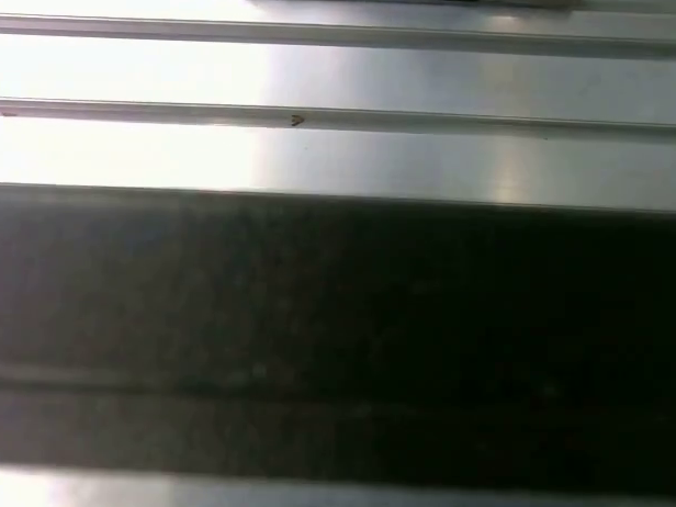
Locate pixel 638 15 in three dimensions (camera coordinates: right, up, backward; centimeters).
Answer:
(13.8, 11.0, -20.2)

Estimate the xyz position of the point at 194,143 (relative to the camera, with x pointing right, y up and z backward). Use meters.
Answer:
(-0.066, 0.051, -0.200)

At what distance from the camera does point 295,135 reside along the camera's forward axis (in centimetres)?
20.1

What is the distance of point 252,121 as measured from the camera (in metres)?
0.202

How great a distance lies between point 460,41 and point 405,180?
0.071 m

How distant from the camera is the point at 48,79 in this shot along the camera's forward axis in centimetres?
19.9

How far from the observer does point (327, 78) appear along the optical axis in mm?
200

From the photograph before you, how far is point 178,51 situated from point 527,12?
6.38 inches

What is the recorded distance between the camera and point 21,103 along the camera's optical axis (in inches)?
7.81

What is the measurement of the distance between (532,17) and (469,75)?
0.133ft

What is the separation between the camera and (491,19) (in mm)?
201

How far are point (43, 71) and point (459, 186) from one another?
19.8 cm

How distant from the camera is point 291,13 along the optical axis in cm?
20.2

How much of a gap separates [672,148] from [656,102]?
2.2 cm

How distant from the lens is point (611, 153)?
19.8 cm

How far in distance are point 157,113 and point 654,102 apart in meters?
0.228

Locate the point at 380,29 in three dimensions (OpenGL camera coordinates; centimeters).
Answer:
(1.9, 10.3, -20.1)

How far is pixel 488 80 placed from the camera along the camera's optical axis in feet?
0.655
